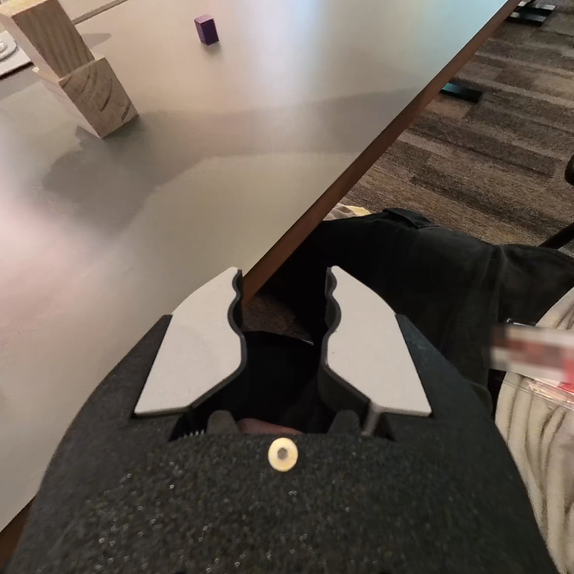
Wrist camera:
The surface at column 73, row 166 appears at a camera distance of 23.8 cm.
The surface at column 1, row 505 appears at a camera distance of 12.0 cm.
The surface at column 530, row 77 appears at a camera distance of 141.7 cm.
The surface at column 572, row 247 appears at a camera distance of 93.8 cm.
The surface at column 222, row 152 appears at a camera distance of 22.7 cm.
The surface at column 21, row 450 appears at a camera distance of 13.1 cm.
